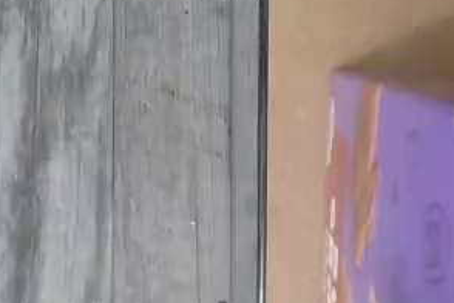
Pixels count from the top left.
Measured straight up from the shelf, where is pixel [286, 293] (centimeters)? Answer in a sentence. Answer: Its height is 0.0 centimetres.
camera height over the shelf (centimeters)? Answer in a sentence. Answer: The camera is at 31.0 centimetres.
